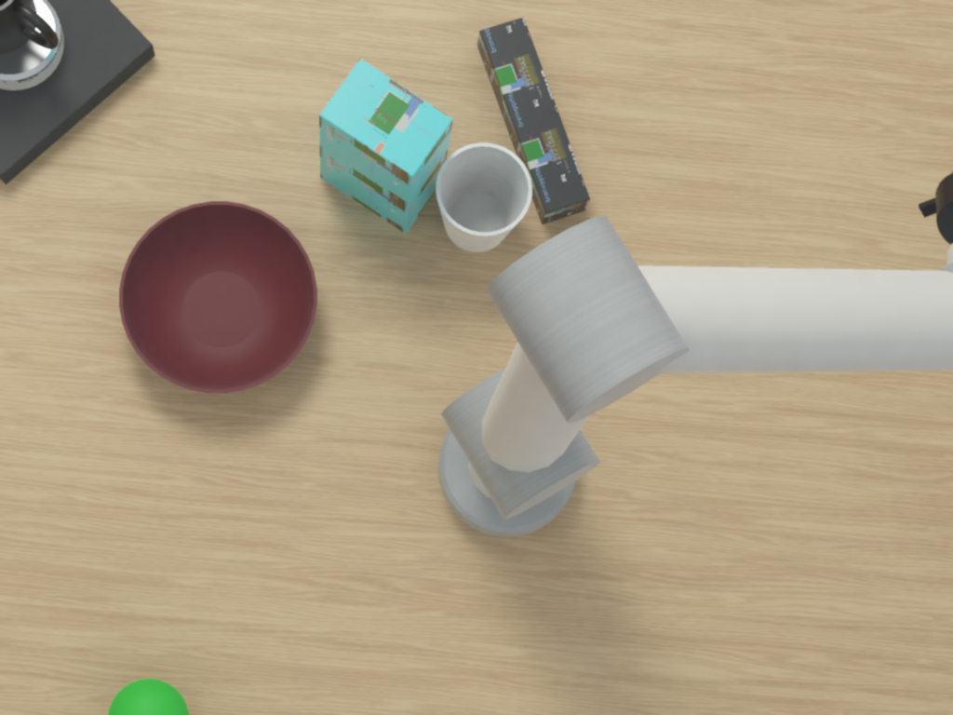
point (511, 309) depth estimate (meters): 1.45
point (925, 299)/the mug located at (23, 26) farther from lens: mug located at (23, 26)
the box located at (382, 145)-point (677, 270) closer to camera: point (677, 270)
